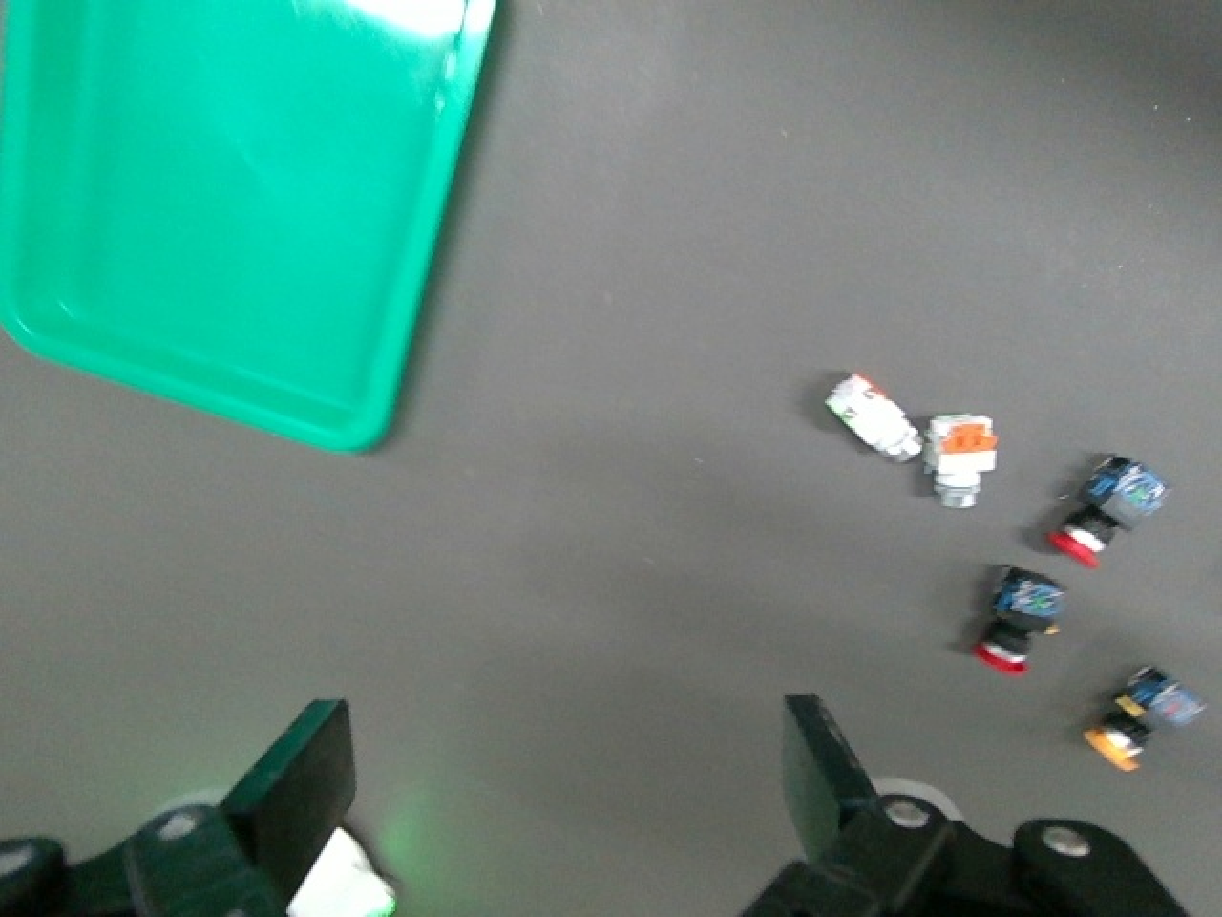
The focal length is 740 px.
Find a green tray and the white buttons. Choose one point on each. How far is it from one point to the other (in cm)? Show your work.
Green tray: at (193, 381), depth ≈ 50.1 cm
White buttons: at (875, 415), depth ≈ 48.1 cm
Difference across the image ≈ 45.7 cm
Depth difference = 50.1 − 48.1 = 2.0 cm
Straight-line distance = √(difference across the image² + depth difference²) = √(45.7² + 2.0²) = 45.7 cm
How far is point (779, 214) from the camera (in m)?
0.480
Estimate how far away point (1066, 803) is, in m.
0.625
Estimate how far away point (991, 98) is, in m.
0.455
